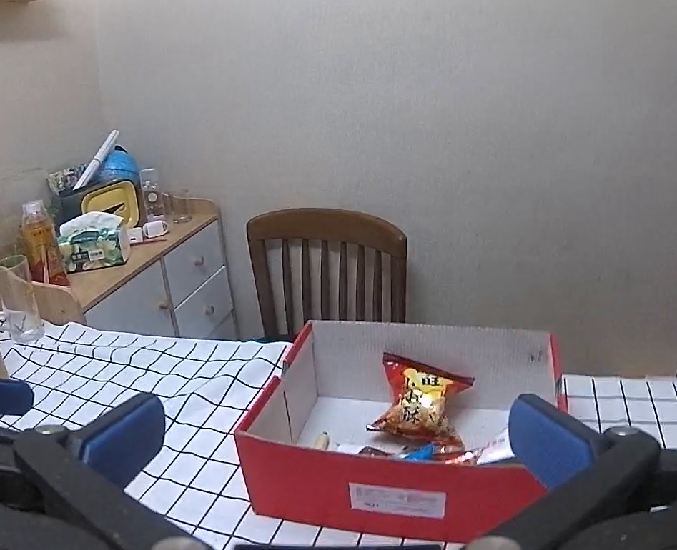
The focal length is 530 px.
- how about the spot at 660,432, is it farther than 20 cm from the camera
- yes
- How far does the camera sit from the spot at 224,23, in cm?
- 120.1 cm
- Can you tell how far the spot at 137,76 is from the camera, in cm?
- 130.5 cm
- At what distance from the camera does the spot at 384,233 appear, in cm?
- 120.2 cm
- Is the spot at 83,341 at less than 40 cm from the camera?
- no
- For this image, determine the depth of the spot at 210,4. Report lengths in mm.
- 1189 mm
